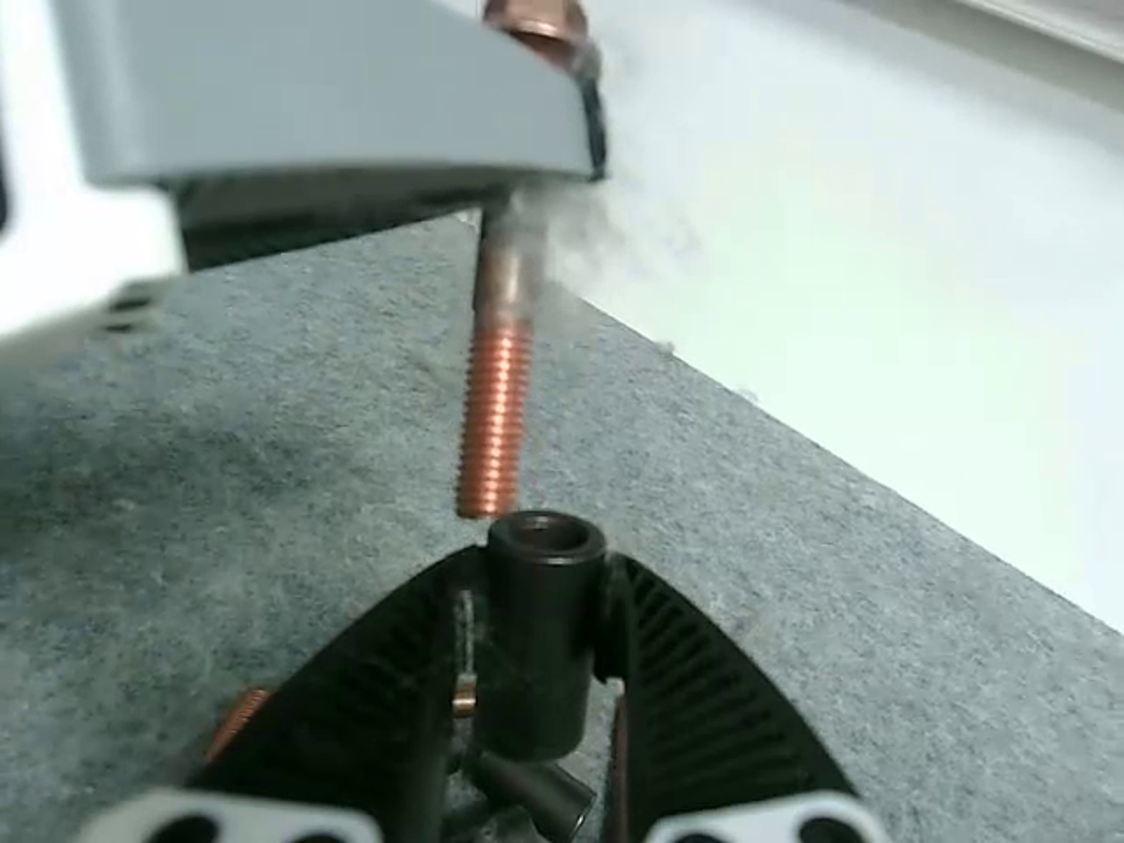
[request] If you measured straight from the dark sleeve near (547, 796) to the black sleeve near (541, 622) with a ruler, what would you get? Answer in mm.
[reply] 124 mm
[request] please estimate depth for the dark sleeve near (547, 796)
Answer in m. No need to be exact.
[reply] 0.22 m
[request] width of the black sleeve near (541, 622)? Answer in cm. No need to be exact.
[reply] 2 cm
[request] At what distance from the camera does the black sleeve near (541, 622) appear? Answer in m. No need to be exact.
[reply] 0.12 m
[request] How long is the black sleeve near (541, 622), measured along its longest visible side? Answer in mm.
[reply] 40 mm
